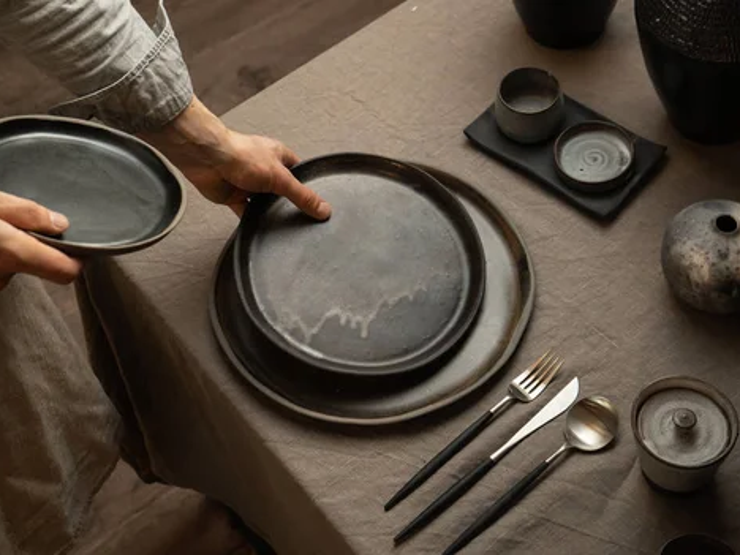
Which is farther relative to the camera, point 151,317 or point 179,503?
point 179,503

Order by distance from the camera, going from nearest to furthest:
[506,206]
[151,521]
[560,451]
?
[560,451]
[506,206]
[151,521]

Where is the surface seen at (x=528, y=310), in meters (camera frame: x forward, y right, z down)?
(0.97, 0.15, 0.03)

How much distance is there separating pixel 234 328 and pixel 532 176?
36 centimetres

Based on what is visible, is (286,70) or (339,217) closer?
(339,217)

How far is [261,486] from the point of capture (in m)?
1.04

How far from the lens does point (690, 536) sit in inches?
31.8

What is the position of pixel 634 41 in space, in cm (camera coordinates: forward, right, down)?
(120, 32, -28)

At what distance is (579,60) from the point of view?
3.87 ft

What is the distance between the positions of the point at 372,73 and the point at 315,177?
21cm

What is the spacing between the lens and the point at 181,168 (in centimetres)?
102

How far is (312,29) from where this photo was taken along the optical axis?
2.19 meters

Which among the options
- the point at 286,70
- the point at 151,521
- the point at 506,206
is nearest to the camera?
the point at 506,206

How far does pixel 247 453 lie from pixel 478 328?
10.5 inches

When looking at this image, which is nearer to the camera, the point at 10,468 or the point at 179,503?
the point at 10,468

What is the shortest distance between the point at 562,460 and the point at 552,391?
70mm

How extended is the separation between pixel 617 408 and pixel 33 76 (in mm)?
1667

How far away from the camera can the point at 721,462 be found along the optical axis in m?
0.83

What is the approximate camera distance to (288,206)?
1.02m

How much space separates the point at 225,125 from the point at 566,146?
1.24ft

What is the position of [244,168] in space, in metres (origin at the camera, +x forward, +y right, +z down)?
(0.98, -0.12, -0.11)

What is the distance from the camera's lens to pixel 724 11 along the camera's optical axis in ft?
3.09

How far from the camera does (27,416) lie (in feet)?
3.42
